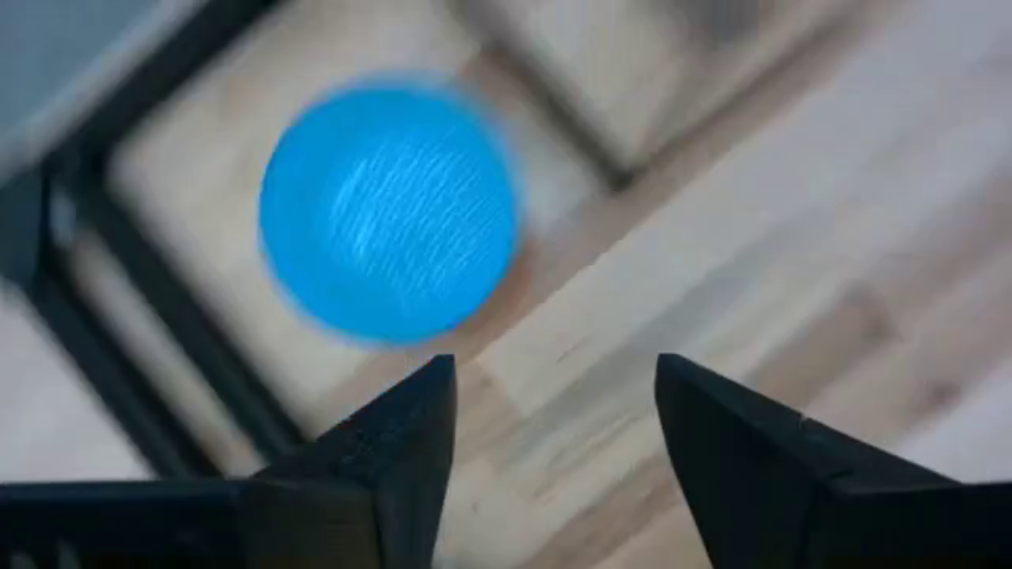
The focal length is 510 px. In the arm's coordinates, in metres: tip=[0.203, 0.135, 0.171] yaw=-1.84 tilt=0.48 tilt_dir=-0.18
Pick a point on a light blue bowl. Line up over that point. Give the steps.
Light blue bowl: pixel (389, 214)
Spot straight below the gripper: (545, 366)
Error right in the picture ≈ -0.076 m
Error up in the picture ≈ 0.073 m
Picture right, in the arm's axes = (cos(yaw), sin(yaw)) = (cos(-1.84), sin(-1.84)) = (-0.266, -0.964)
Picture up, in the arm's axes = (-sin(yaw), cos(yaw)) = (0.964, -0.266)
Move = error right × picture right + error up × picture up = -0.076 × (-0.266, -0.964) + 0.073 × (0.964, -0.266) = (0.091, 0.054) m
New position = tip + move = (0.203, 0.135) + (0.091, 0.054) = (0.294, 0.189) m
Distance to move = √(0.091² + 0.054²) = 0.106 m
Lined up to begin with (within 0.02 m)? 0.106 ≥ 0.02, so no
